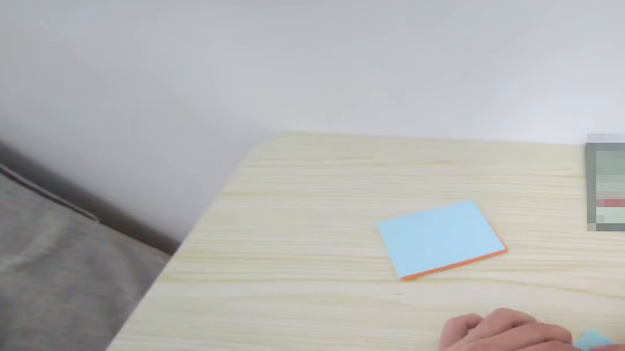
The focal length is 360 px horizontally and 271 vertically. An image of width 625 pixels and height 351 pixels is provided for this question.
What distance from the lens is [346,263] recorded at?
0.351 m

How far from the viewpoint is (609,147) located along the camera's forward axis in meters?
0.332

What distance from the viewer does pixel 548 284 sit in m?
0.253

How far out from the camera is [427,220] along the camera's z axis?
1.172ft

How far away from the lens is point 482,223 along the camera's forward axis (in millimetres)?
332

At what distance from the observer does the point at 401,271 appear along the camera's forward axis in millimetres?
320

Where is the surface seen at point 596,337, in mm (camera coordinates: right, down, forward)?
(191, 155, 201)

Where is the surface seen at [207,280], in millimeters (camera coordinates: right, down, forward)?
(-90, 122, 388)

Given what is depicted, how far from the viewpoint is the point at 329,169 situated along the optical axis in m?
0.470

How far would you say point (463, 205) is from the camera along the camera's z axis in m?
0.358

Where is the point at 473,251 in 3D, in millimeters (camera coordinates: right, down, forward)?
(122, 80, 308)

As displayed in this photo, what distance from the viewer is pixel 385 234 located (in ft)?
1.183
